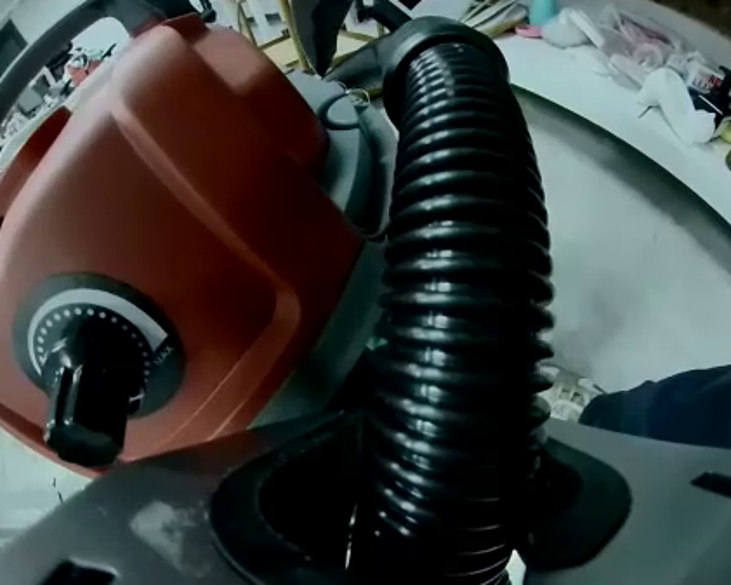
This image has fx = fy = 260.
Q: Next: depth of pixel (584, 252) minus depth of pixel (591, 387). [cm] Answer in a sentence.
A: The depth gap between pixel (591, 387) and the farther pixel (584, 252) is 11.8cm.
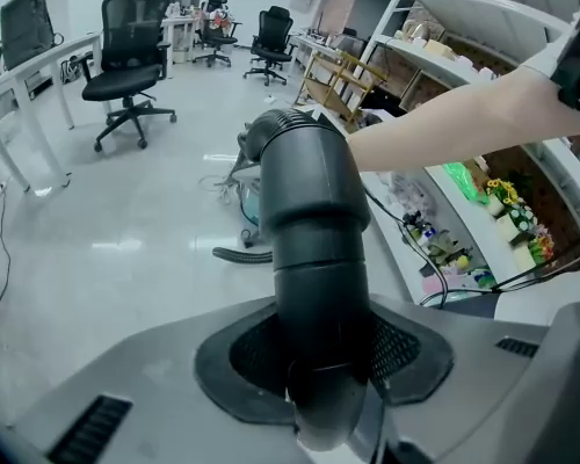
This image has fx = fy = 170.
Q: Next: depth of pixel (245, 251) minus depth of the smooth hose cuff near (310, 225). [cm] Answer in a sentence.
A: The depth gap between the smooth hose cuff near (310, 225) and the farther pixel (245, 251) is 76.6cm.
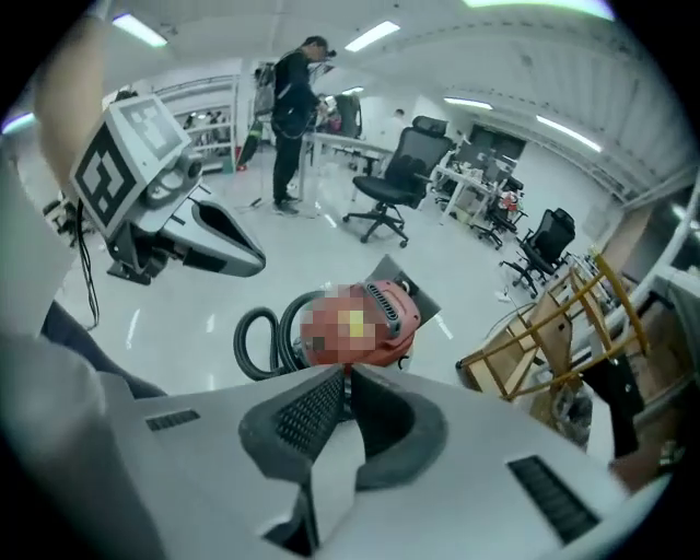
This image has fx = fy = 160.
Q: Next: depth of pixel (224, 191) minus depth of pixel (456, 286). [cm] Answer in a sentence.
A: The depth gap between pixel (456, 286) and the farther pixel (224, 191) is 57.7cm.
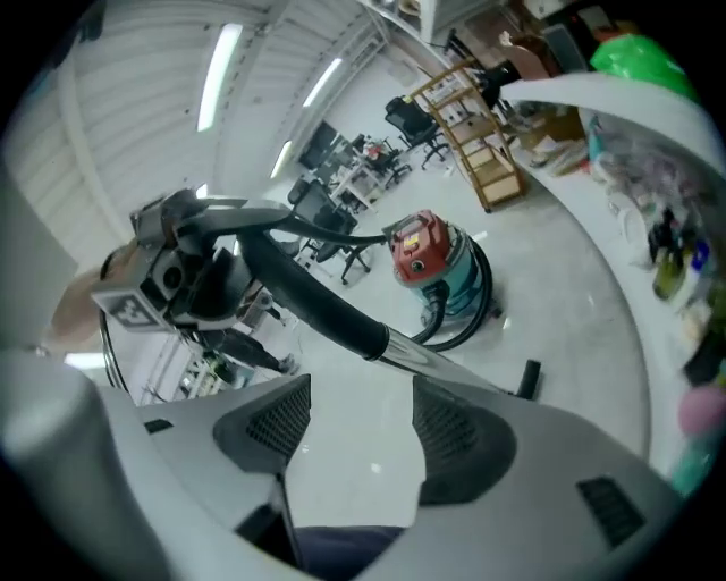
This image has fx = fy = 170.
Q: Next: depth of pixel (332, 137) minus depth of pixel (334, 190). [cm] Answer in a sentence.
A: The depth gap between pixel (334, 190) and the farther pixel (332, 137) is 155.9cm.
